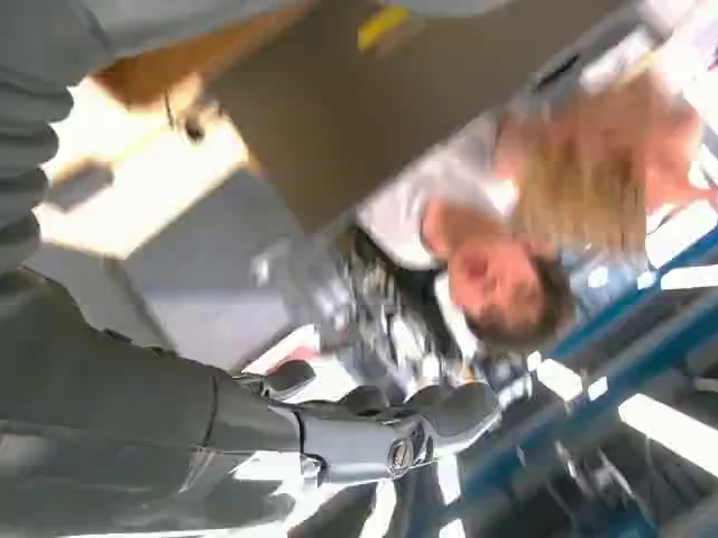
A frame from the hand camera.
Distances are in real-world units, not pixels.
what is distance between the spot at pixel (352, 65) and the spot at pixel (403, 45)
0.045 metres
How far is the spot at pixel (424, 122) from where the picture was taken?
0.381 metres
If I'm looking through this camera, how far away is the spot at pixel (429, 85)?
0.386 metres
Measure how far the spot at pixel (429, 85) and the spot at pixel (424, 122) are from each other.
0.032 metres
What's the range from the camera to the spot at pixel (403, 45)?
0.400 metres
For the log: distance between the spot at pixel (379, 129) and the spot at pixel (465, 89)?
0.073 metres
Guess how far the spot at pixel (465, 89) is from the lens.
0.378 metres
